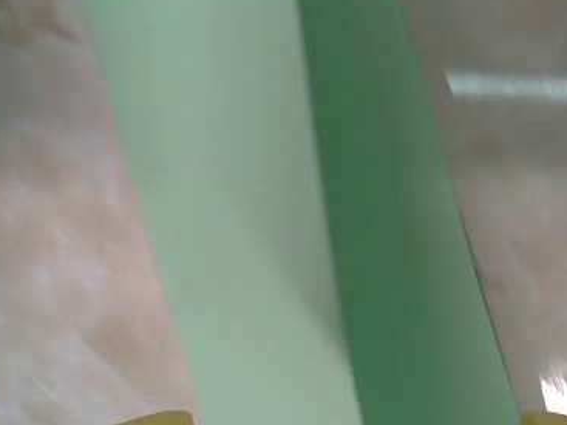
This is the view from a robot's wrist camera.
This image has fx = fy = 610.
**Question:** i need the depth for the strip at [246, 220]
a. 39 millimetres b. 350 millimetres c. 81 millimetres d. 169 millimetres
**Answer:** d

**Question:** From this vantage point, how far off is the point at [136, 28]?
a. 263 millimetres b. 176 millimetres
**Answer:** b

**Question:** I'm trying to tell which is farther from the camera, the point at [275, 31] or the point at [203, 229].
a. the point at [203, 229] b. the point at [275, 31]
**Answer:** a

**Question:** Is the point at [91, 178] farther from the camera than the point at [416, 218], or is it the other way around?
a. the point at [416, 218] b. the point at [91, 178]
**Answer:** b

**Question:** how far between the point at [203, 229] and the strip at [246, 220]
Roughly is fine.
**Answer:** 16 millimetres

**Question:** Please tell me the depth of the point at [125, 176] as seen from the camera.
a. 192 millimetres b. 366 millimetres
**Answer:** a

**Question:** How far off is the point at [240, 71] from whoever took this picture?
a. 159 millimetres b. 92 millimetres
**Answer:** a

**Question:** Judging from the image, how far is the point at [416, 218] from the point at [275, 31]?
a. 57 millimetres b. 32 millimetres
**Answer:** a

